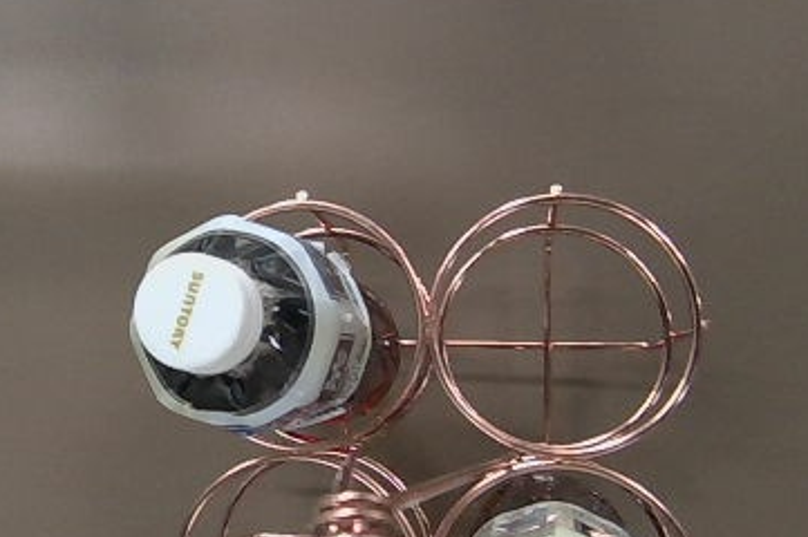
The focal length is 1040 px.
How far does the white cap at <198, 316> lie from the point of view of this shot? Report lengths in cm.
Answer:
29.5 cm
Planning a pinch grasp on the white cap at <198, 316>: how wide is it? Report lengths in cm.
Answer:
3.8 cm
